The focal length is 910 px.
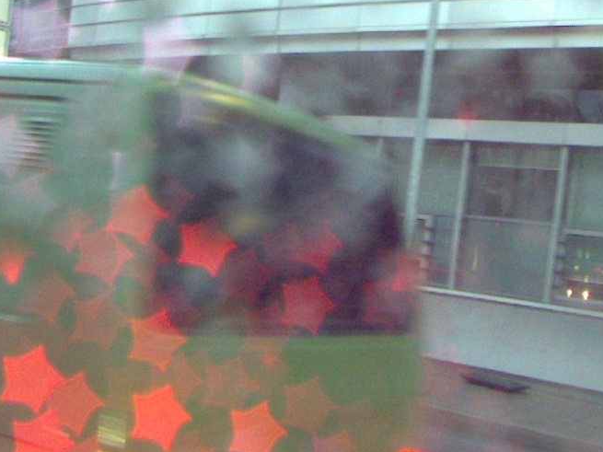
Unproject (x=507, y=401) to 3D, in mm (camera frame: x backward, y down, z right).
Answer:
(-10510, 1990, 2439)

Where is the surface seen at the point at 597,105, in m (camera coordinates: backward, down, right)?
(-12.50, -1.60, 4.11)

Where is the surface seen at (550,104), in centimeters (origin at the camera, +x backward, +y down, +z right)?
(-1287, -166, 355)

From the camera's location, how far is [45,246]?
205 centimetres

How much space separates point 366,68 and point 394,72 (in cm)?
45

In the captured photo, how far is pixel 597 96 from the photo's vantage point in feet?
40.9

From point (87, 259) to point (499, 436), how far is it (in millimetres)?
7835

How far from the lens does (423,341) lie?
3150 mm

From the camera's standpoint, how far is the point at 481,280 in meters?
13.2

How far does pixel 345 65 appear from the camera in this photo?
14846 mm

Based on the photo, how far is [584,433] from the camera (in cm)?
912

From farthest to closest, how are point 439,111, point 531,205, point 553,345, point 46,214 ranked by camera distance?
point 531,205
point 439,111
point 553,345
point 46,214

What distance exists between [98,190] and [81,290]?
0.23 m

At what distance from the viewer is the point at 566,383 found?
37.4 feet

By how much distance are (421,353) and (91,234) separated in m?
1.45

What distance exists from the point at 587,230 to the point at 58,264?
11281 millimetres

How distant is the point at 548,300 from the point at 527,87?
9.80 ft

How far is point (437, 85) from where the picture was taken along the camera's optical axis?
14.0 meters

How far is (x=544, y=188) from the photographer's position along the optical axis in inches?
655

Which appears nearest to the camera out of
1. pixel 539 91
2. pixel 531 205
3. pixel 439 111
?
pixel 539 91

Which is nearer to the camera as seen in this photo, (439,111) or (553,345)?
(553,345)

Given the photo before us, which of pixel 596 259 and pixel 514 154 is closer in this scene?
pixel 596 259
